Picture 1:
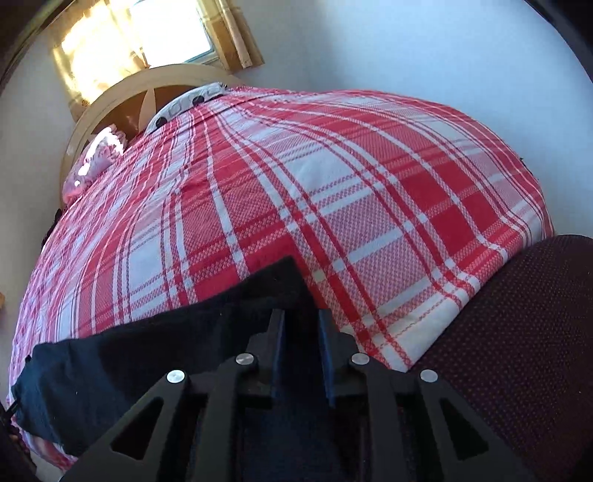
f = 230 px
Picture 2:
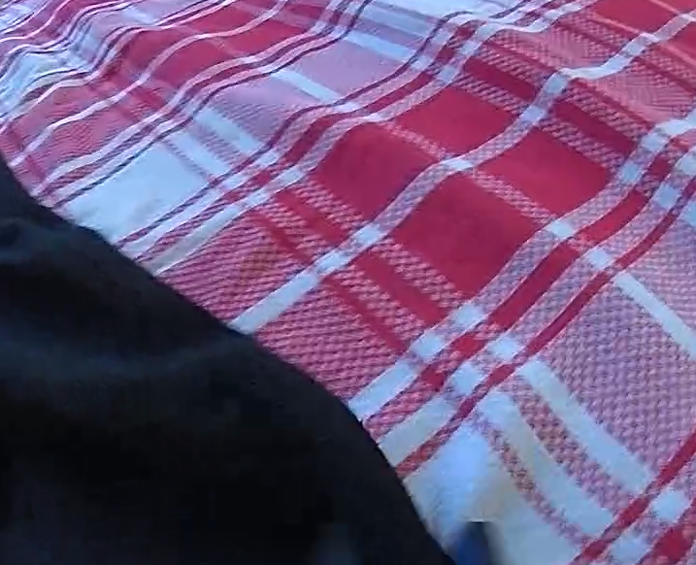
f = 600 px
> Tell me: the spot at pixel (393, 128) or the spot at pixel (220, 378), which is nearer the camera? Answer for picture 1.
the spot at pixel (220, 378)
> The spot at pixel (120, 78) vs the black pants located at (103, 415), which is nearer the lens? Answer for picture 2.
the black pants located at (103, 415)
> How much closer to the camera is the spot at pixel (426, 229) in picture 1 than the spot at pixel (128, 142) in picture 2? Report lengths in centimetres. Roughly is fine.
9 centimeters
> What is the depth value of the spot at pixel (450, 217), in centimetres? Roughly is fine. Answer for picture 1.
14 centimeters
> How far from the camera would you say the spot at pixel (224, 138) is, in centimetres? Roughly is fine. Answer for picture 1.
39 centimeters
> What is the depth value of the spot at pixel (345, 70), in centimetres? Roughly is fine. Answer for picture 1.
127 centimeters
